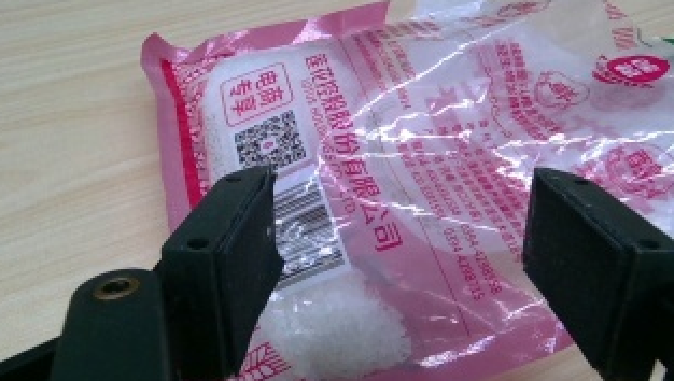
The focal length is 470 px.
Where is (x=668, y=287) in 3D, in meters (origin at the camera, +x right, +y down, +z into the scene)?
(0.051, 0.015, 0.068)

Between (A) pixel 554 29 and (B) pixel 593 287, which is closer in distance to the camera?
(B) pixel 593 287

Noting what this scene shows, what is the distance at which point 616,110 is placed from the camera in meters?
0.151

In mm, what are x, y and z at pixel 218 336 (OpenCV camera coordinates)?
(-19, 24, 77)

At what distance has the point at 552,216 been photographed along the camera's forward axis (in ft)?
0.290

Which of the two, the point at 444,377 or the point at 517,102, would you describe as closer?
the point at 444,377

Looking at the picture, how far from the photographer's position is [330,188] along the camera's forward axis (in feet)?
0.448

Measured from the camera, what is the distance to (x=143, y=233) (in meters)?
0.162

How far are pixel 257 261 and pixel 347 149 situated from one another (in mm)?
62

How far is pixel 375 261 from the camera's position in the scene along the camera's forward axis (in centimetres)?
12.8

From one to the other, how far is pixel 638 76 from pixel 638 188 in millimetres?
53

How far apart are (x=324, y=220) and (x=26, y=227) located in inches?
4.22

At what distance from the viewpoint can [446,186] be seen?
13.9 centimetres

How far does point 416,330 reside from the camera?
0.396ft

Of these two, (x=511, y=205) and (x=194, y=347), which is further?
(x=511, y=205)

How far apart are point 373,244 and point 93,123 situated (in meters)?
0.133

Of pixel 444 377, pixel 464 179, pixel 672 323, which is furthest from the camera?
pixel 464 179

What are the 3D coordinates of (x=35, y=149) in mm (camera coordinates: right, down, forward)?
(-115, -16, 187)

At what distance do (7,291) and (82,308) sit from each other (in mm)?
108

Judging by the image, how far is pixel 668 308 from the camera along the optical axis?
6.7cm

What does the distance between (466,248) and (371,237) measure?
26 mm

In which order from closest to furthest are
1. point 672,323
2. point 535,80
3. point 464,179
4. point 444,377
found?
point 672,323 < point 444,377 < point 464,179 < point 535,80

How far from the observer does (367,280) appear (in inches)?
5.01
